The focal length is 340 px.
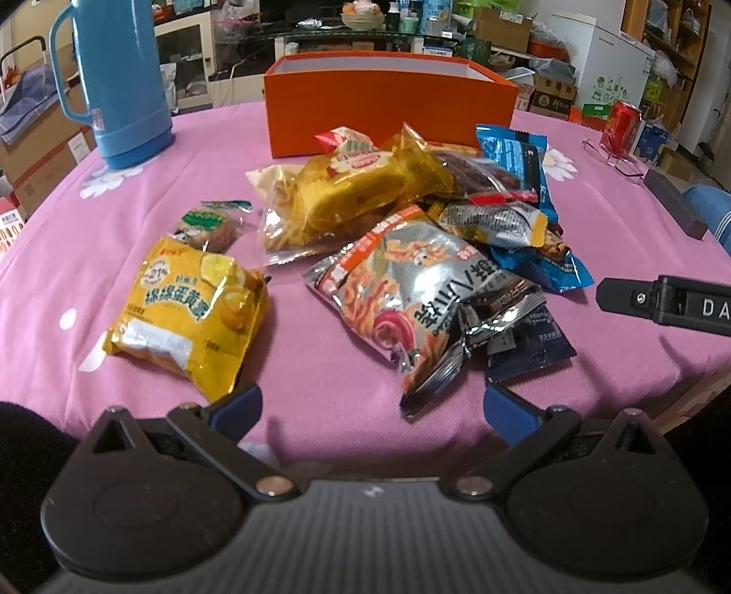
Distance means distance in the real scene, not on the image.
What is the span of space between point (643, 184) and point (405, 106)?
1.484ft

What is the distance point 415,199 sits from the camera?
9.04 inches

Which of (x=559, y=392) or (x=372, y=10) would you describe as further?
(x=372, y=10)

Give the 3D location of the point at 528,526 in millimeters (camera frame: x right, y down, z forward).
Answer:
(26, 38, 44)

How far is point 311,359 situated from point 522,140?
0.269 metres

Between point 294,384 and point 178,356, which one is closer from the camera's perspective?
point 178,356

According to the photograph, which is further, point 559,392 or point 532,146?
point 532,146

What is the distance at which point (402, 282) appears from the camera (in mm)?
175

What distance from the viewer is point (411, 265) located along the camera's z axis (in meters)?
0.178

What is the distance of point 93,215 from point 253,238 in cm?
24.5

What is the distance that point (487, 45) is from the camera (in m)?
1.192

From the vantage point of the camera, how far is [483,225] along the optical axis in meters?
0.220

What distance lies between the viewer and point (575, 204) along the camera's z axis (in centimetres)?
33.7

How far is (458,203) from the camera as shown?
8.87 inches

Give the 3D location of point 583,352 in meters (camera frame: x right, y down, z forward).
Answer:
(0.145, 0.035, 0.205)

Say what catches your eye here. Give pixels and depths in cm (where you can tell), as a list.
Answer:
- snacks [411, 238]: 18.9 cm
- small round cookie pack [205, 224]: 24.0 cm
- orange box [389, 107]: 32.1 cm
- yellow egg-yolk bag [187, 306]: 16.8 cm
- blue thermos [119, 82]

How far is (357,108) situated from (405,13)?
151.4 centimetres

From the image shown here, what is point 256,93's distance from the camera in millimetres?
1338
